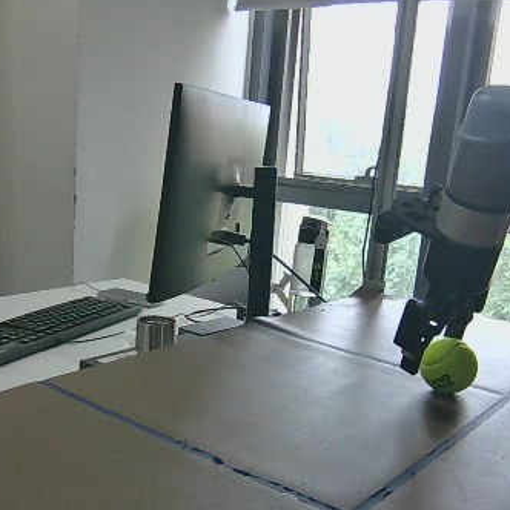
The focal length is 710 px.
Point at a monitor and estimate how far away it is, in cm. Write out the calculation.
Position in the image: (215, 139)
Endpoints: (209, 281), (232, 97)
Size in pixels = sqrt((232 - 209)**2 + (281 - 97)**2) = 185 px
Physical size ~ 31.0 cm
Distance from the camera = focal length * physical size / size in pixels = 710 * 31.0 / 185 = 119.0 cm
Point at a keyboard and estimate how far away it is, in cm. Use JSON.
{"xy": [28, 334], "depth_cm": 125.7}
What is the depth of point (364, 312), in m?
1.243
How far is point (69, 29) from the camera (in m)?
2.275
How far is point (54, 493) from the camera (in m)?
0.570
